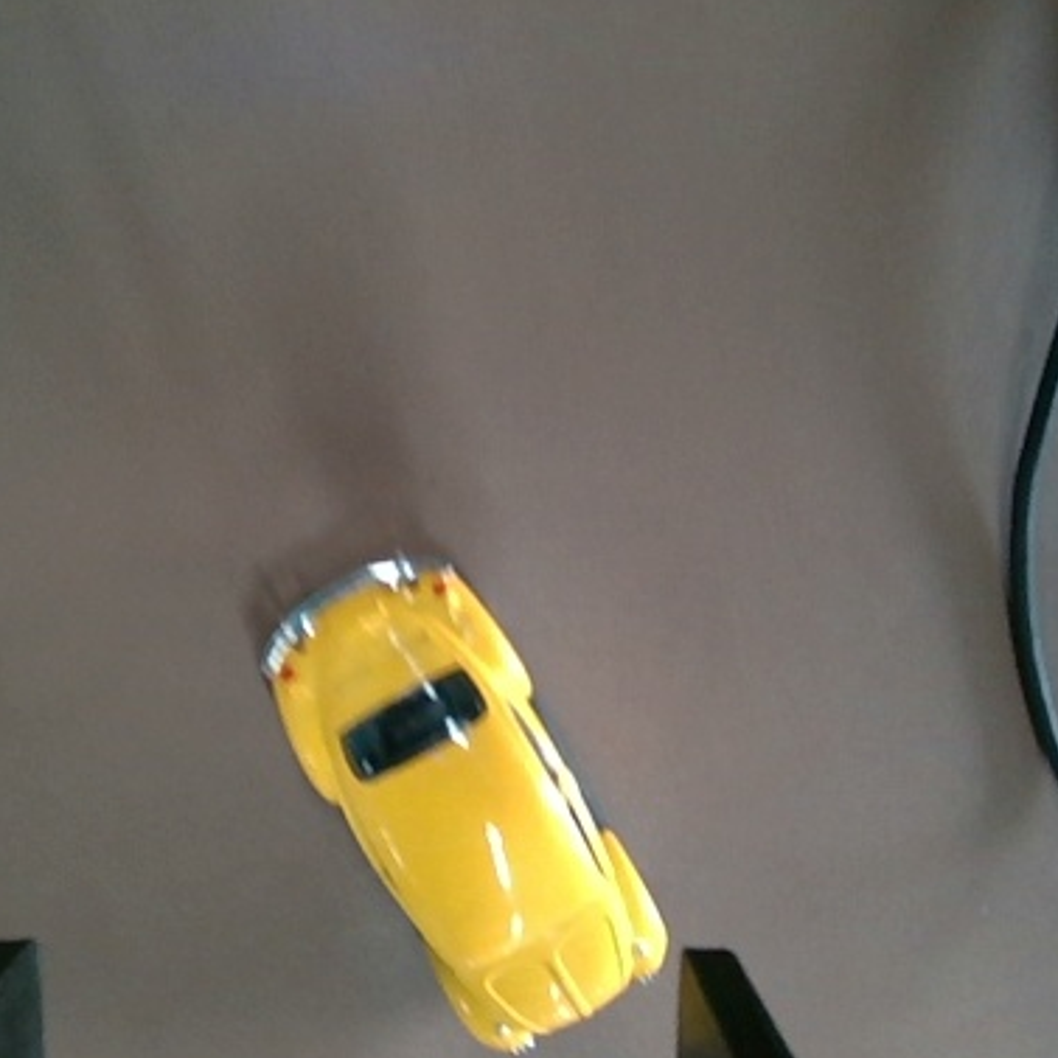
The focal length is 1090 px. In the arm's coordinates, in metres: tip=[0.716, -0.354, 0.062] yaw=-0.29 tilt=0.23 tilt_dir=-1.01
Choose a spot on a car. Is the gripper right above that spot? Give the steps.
Car: at (464, 798)
Where the gripper would land: (344, 843)
Error right in the image ≈ 0.021 m
Error up in the image ≈ 0.011 m
Image right, in the arm's axes = (cos(yaw), sin(yaw)) = (cos(-0.29), sin(-0.29)) = (0.958, -0.286)
Image up, in the arm's axes = (-sin(yaw), cos(yaw)) = (0.286, 0.958)
Move = error right * image right + error up * image up = 0.021 * (0.958, -0.286) + 0.011 * (0.286, 0.958) = (0.023, 0.005) m
Goal = tip + move = (0.716, -0.354) + (0.023, 0.005) = (0.739, -0.349) m
Distance to move = sqrt(0.023^2 + 0.005^2) = 0.024 m
Lined up (within 0.02 m)? 0.024 >= 0.02, so no
